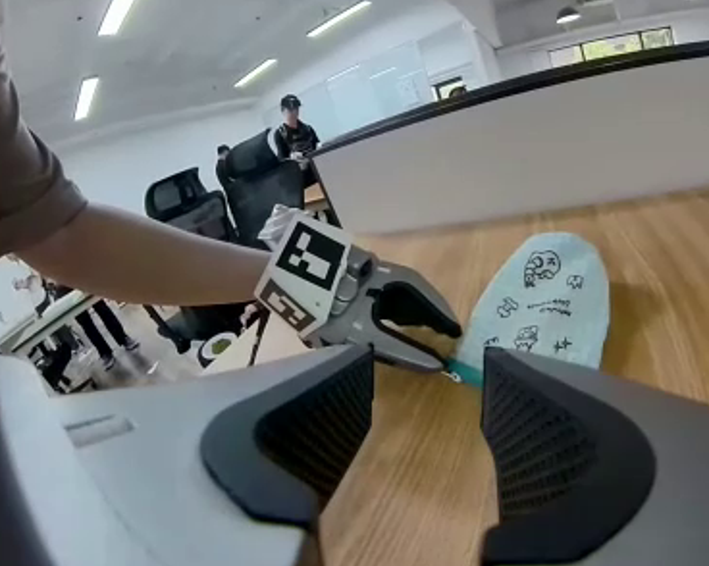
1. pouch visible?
Yes.
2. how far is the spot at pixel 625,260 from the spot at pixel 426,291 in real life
About 27.1 cm.
